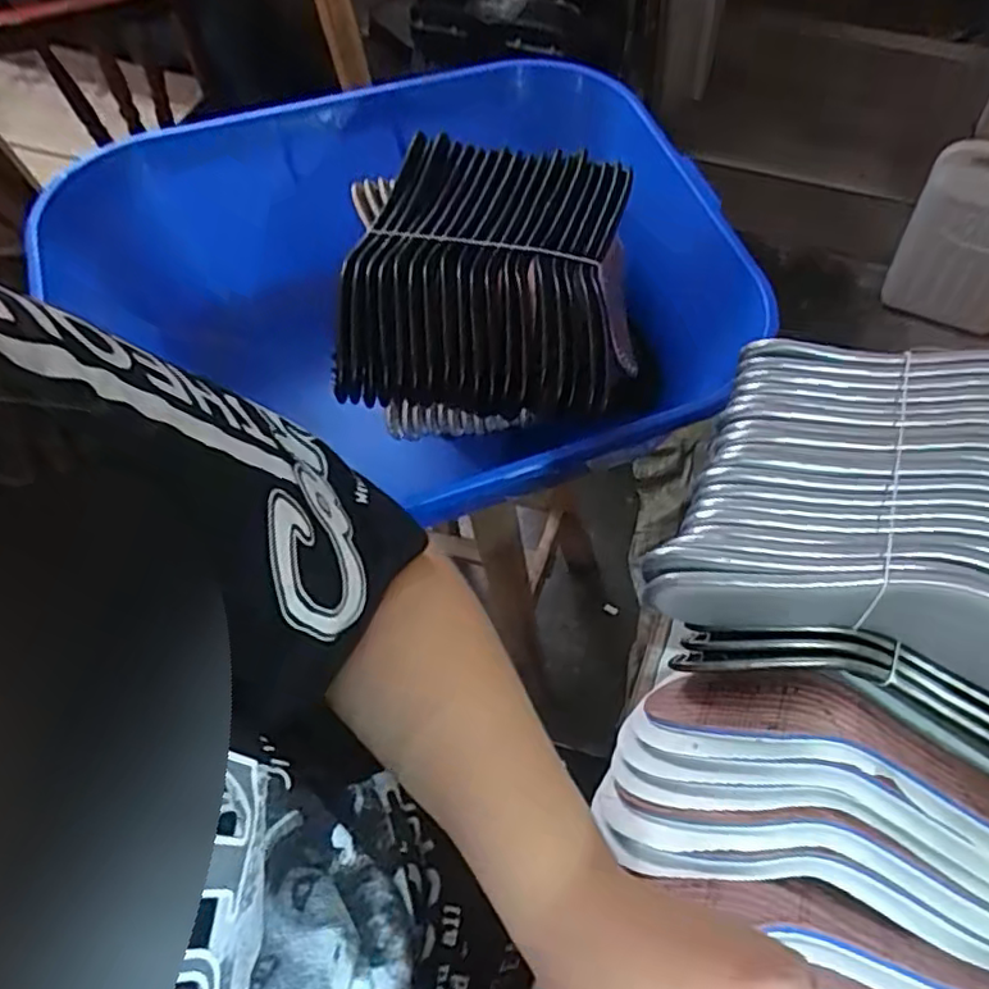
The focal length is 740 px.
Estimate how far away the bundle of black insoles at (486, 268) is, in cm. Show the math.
Edges: (332, 366), (638, 364)
True size ≈ 24.8 cm
Size in pixels = sqrt((638 - 332)^2 + (366 - 364)^2) = 306 px
Distance = focal length * true size / size in pixels = 740 * 24.8 / 306 = 60.0 cm
